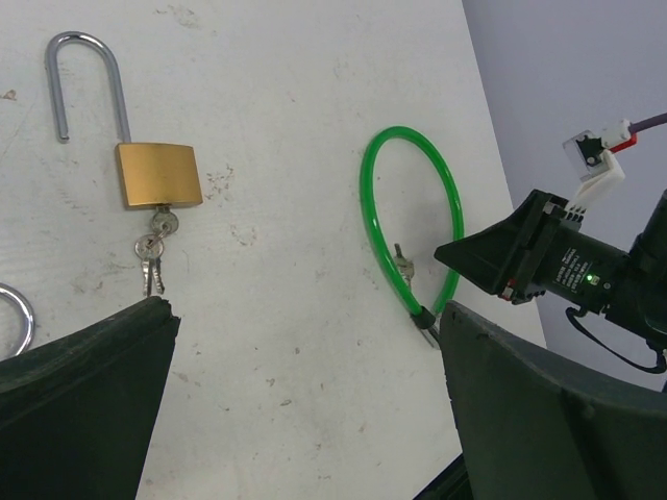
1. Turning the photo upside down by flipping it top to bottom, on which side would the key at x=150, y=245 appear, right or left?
left
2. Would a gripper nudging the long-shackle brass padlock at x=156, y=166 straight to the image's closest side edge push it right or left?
left
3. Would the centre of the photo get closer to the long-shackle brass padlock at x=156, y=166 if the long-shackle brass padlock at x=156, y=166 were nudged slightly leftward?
no
